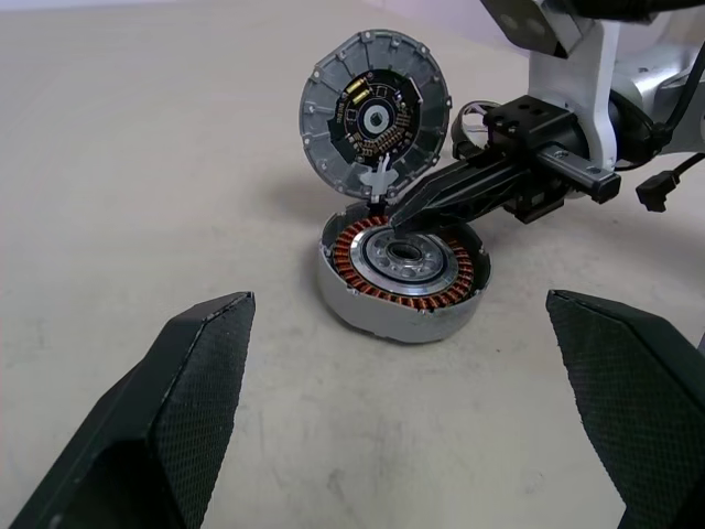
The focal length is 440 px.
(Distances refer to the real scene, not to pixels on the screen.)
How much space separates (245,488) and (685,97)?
26.6 centimetres

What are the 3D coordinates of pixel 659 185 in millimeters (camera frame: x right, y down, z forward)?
(176, -47, 246)

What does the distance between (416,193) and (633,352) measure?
0.150 metres

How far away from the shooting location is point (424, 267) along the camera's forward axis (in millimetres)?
211

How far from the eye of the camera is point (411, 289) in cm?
20.0

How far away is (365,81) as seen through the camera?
20.7 centimetres

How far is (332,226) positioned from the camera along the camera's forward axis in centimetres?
22.5

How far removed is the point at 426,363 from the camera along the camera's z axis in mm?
203

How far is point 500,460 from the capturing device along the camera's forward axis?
17.3cm

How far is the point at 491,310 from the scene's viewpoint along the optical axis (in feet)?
0.765

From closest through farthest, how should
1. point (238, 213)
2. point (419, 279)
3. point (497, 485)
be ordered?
point (497, 485), point (419, 279), point (238, 213)

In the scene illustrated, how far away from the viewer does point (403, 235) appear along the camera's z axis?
214 millimetres

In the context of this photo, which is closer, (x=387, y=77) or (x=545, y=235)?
(x=387, y=77)

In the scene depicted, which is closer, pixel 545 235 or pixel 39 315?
pixel 39 315

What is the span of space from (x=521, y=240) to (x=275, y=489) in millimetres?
212

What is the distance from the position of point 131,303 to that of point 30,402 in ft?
0.182

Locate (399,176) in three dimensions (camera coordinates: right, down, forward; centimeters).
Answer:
(2.5, -4.8, 23.2)

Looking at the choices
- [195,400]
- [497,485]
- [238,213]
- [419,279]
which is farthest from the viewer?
[238,213]

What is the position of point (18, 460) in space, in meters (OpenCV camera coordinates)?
(-0.115, 0.066, 0.148)

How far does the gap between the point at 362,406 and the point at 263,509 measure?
0.055 m

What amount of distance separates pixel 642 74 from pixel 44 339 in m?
0.303

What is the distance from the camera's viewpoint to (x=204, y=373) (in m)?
0.073

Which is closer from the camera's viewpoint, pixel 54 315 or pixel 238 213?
pixel 54 315
